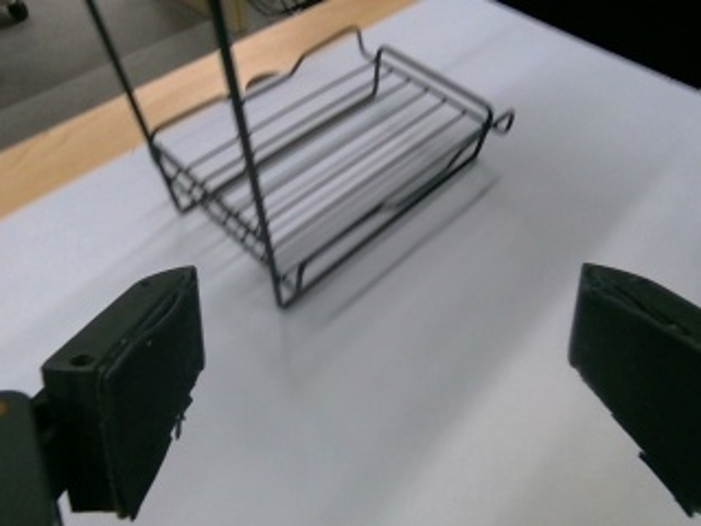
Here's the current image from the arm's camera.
depth of the spot at pixel (165, 481) ... 22cm
the spot at pixel (476, 112) depth ... 40cm
the spot at pixel (145, 53) camera depth ... 148cm
the spot at pixel (211, 259) z distance from camera ... 30cm
